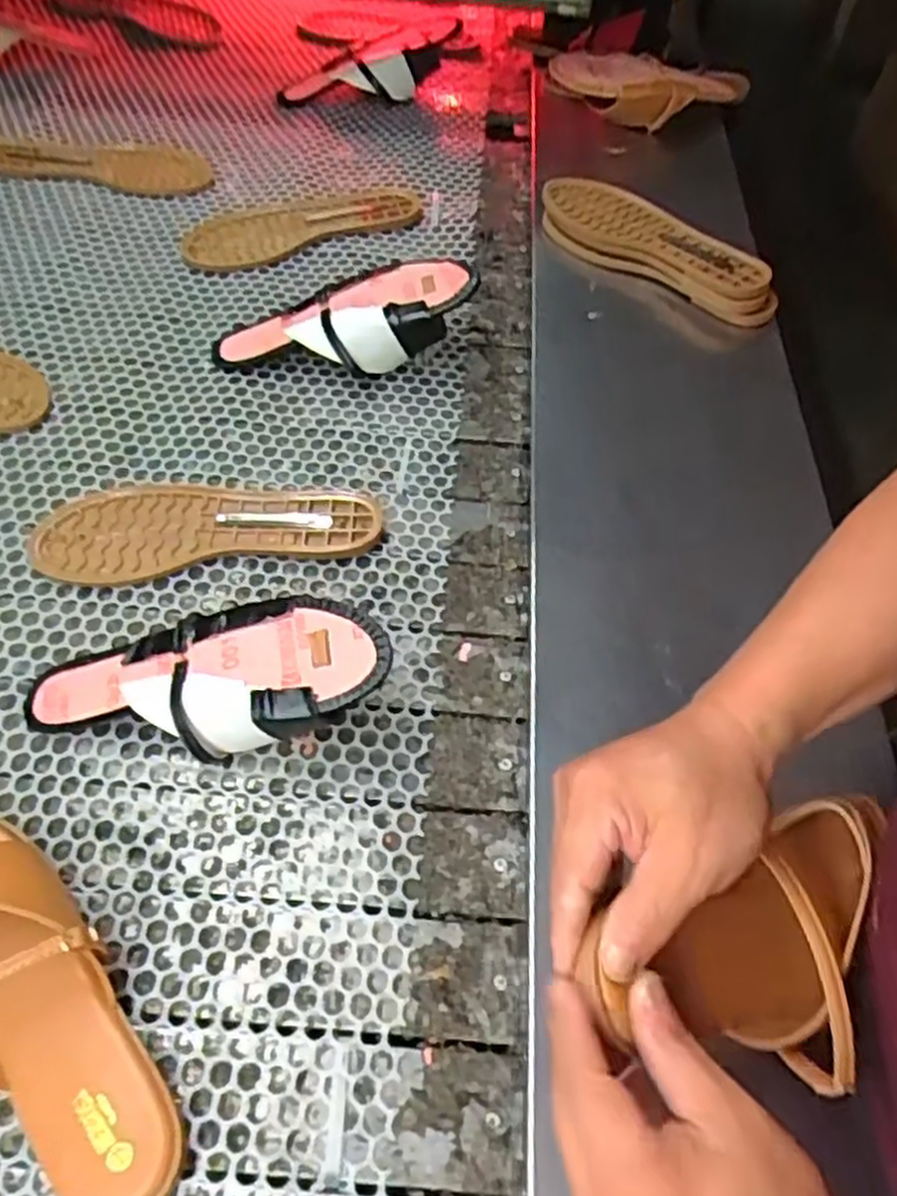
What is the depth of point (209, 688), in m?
0.490
